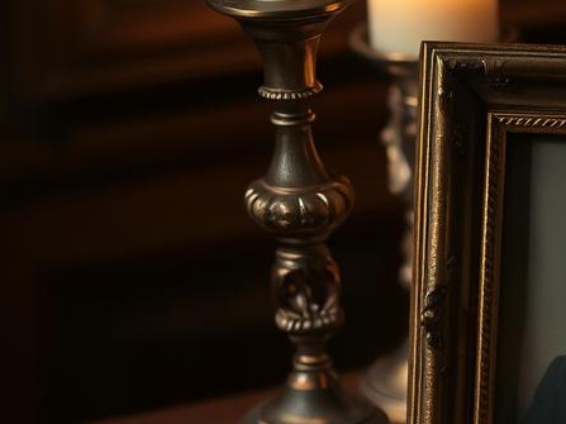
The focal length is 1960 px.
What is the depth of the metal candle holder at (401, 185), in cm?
137.9
